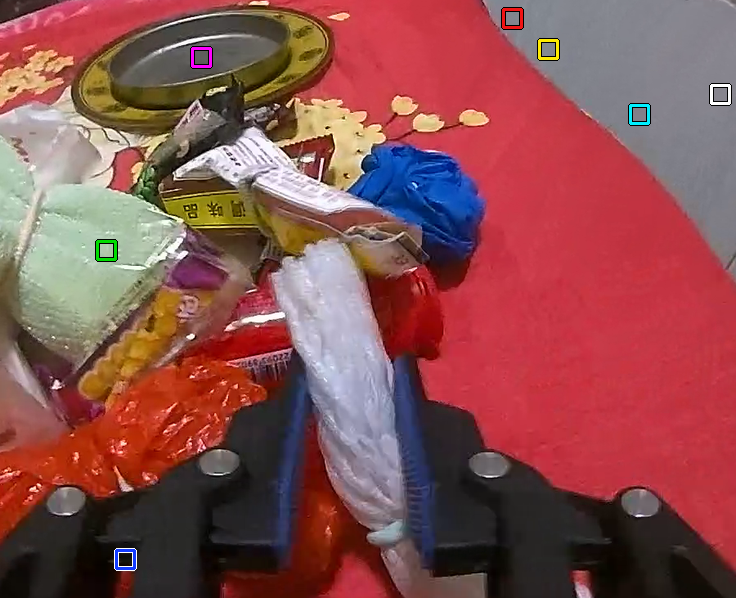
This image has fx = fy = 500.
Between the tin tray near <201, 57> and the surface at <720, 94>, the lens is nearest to the tin tray near <201, 57>.
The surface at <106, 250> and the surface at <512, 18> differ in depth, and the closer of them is the surface at <106, 250>.
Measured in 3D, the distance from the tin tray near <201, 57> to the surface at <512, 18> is 118.1 centimetres.
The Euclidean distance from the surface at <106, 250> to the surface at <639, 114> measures 95.0 centimetres.
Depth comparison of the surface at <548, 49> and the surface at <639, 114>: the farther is the surface at <548, 49>.
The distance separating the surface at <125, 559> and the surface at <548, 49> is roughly 130.1 centimetres.
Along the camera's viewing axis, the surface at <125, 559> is 6.6 centimetres out.
